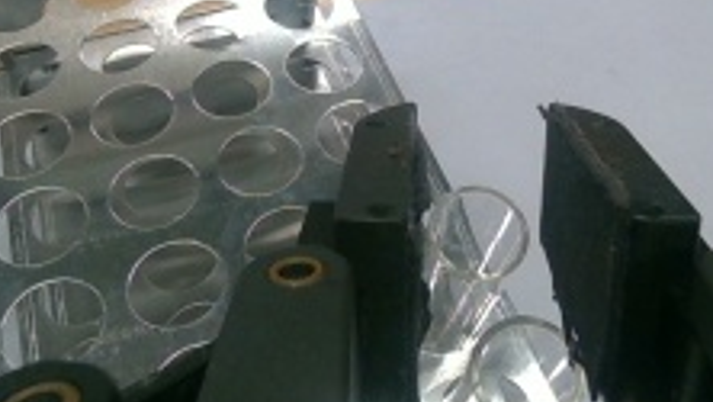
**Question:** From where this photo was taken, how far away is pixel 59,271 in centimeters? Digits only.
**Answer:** 14.7

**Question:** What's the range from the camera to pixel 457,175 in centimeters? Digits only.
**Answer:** 24.6

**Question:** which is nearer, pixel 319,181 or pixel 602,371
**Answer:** pixel 602,371

